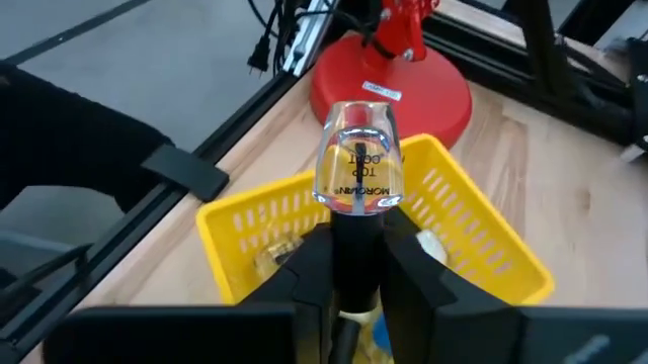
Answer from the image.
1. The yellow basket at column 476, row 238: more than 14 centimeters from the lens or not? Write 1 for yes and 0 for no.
1
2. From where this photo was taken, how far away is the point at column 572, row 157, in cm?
Roughly 30.0 centimeters
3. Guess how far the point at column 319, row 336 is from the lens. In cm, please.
Roughly 6.1 centimeters
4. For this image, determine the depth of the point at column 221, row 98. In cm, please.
Roughly 132.9 centimeters
